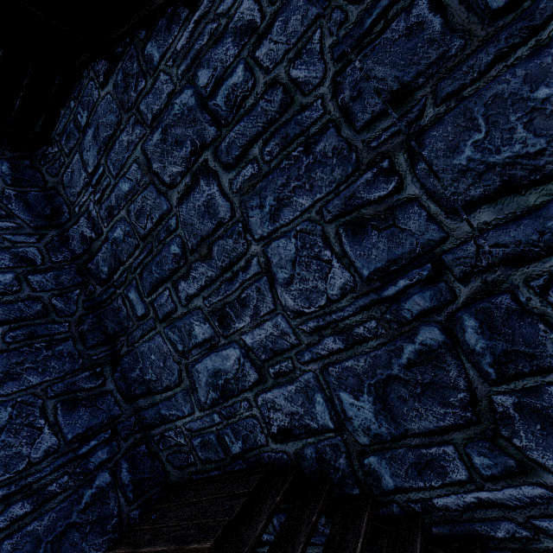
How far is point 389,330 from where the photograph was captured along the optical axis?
229 cm

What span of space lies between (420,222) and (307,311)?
122 centimetres

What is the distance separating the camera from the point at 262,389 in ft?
9.92

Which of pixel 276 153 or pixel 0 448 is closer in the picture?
pixel 276 153

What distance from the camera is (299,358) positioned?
108 inches

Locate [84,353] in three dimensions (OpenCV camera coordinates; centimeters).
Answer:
(-281, 113, 404)

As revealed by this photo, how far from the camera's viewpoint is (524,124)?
5.75 feet

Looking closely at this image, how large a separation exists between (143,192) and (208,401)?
2831 millimetres

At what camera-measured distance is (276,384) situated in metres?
2.92

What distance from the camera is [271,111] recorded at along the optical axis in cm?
261

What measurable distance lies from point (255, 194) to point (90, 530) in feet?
14.0

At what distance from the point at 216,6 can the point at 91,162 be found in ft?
9.12

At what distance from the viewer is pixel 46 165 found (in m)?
4.78

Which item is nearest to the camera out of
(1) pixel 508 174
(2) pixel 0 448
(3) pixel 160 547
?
(1) pixel 508 174

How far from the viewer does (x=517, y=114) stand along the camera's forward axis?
1.76m

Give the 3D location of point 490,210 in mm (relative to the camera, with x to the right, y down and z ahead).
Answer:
(1457, -450, 1884)

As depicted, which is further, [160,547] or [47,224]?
[47,224]

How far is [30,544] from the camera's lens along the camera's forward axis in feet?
9.30

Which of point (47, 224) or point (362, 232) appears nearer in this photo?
point (362, 232)

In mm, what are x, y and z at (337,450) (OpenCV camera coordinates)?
(584, 1670, 2652)

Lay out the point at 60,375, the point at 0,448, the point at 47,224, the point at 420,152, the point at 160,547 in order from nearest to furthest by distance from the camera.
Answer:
the point at 420,152, the point at 160,547, the point at 0,448, the point at 60,375, the point at 47,224

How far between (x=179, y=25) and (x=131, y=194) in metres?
2.02

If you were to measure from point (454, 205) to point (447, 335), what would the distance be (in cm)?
97
